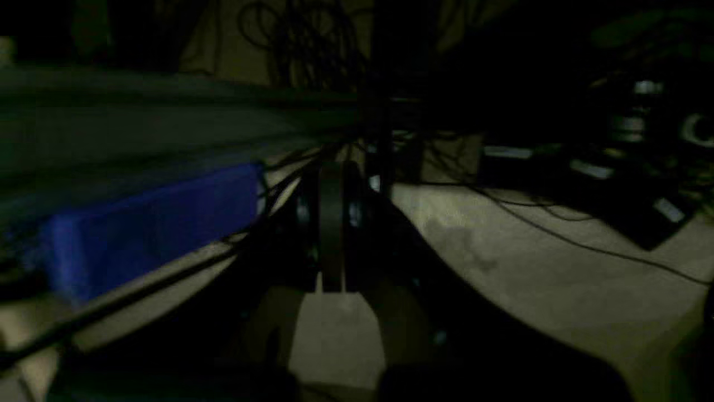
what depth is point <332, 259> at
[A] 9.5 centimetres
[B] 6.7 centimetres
A
